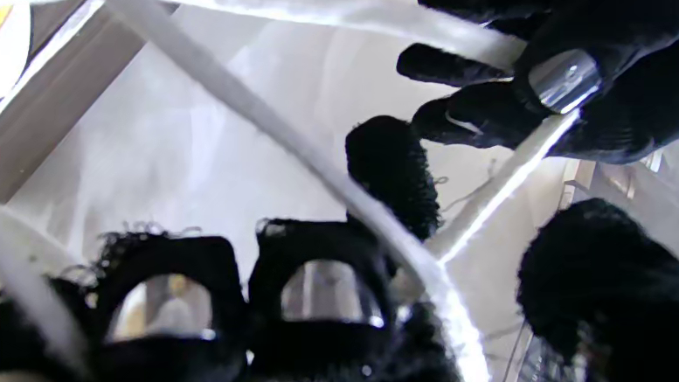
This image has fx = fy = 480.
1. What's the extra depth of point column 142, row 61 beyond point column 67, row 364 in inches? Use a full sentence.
Point column 142, row 61 sits deeper in the scene than point column 67, row 364, by 15.8 inches.
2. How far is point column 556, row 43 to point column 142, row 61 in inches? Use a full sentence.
Measured in 3D, the distance from point column 556, row 43 to point column 142, row 61 is 16.5 inches.
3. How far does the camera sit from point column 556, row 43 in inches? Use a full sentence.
The estimated depth of point column 556, row 43 from the camera is 5.3 inches.
